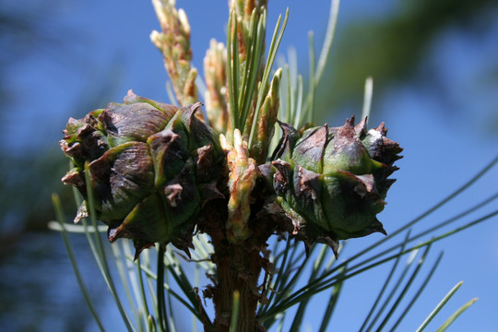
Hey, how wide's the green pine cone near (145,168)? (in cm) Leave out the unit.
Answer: 4.3
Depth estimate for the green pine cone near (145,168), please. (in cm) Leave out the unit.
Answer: 22.3
